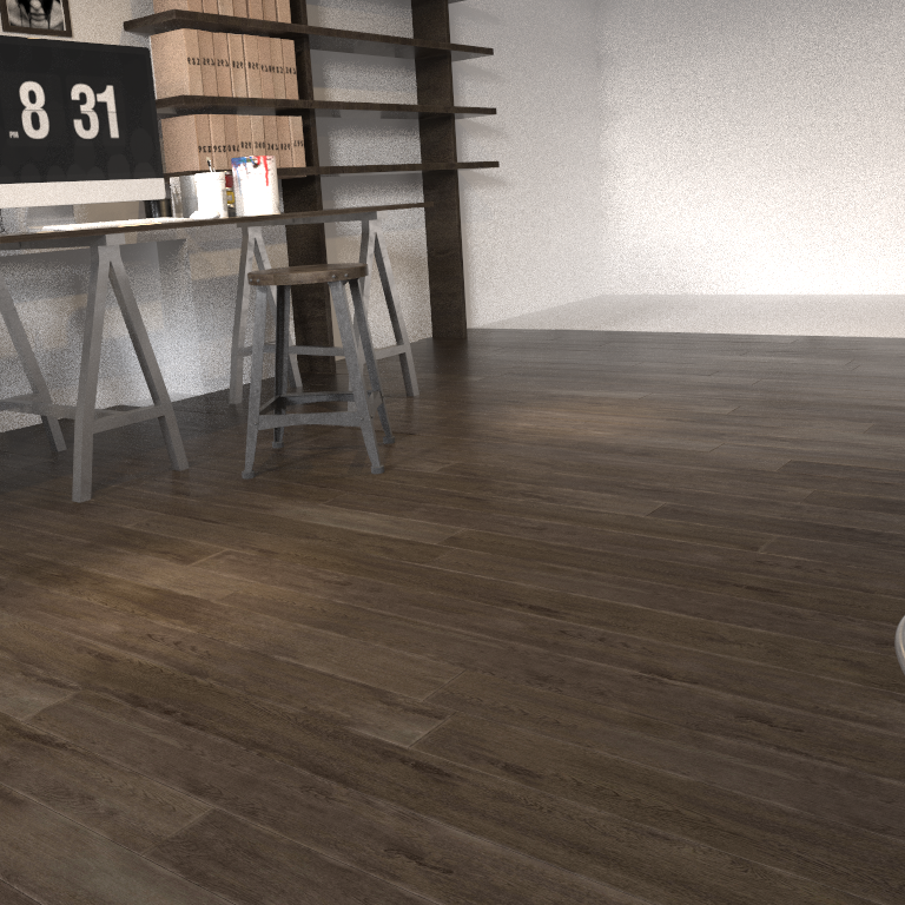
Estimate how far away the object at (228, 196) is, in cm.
339.3
